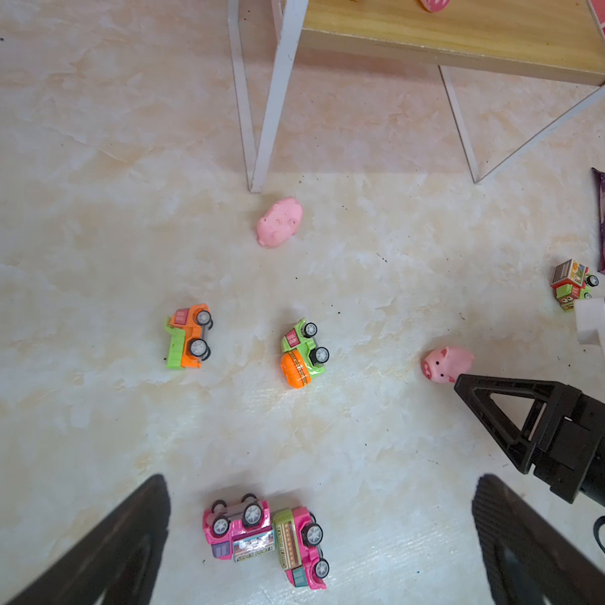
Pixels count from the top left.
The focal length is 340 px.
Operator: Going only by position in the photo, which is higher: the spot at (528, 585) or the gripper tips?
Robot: the gripper tips
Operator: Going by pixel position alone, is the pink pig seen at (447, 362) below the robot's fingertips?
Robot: no
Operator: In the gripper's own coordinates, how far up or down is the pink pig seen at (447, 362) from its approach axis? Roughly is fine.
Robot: down 11 centimeters
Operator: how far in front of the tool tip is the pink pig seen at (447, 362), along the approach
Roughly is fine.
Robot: 20 centimeters
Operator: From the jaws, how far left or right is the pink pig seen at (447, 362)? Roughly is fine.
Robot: right 12 centimeters
